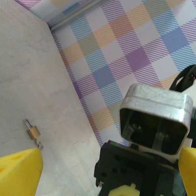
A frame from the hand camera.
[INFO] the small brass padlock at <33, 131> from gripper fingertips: 13.0 inches
